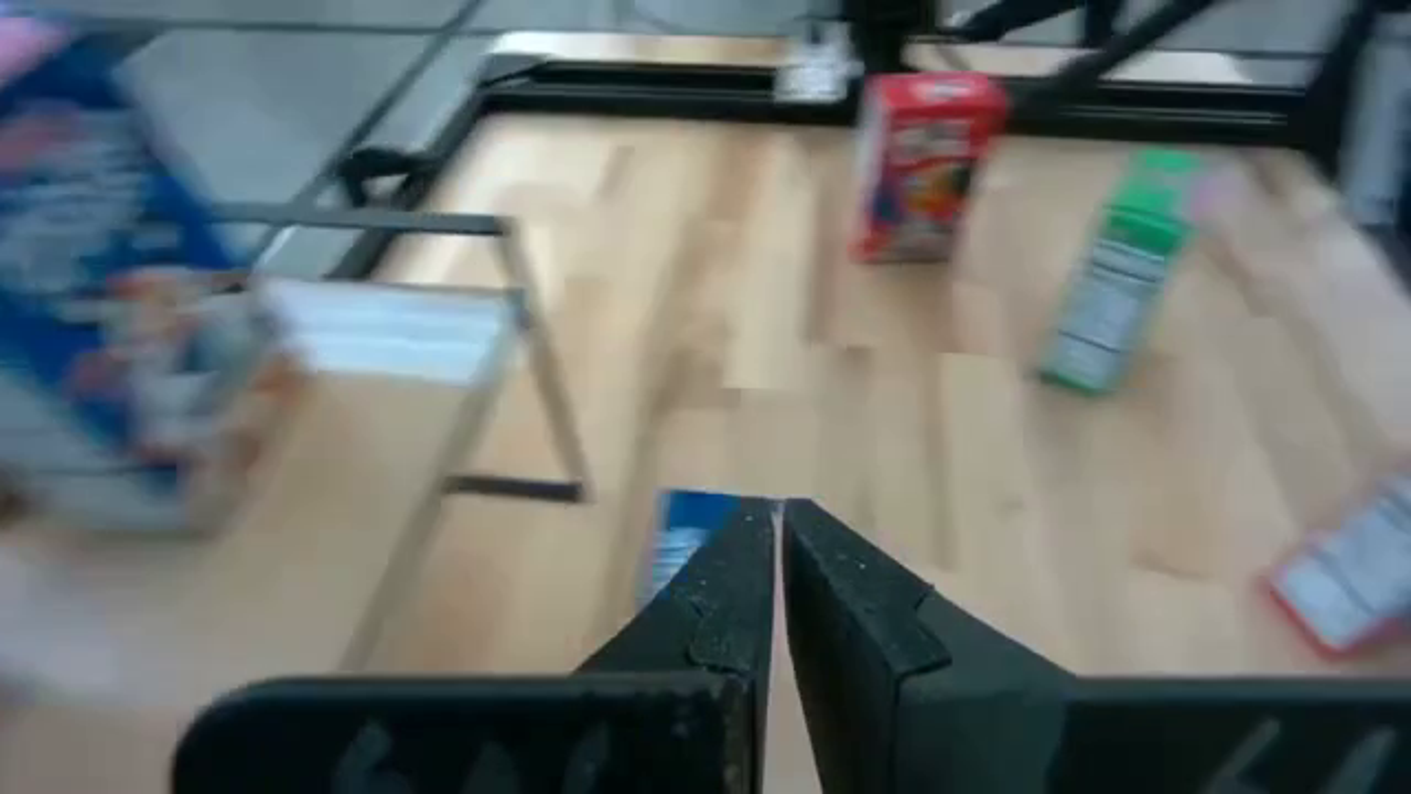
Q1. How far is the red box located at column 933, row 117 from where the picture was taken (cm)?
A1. Roughly 43 cm

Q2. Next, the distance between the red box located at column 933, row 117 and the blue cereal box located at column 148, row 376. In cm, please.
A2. Roughly 41 cm

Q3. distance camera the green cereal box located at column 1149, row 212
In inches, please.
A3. Roughly 14 in

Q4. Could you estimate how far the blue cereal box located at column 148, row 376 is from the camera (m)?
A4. Roughly 0.19 m

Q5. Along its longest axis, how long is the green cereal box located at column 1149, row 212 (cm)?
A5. Roughly 14 cm

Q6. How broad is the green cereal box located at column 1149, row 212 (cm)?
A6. Roughly 4 cm

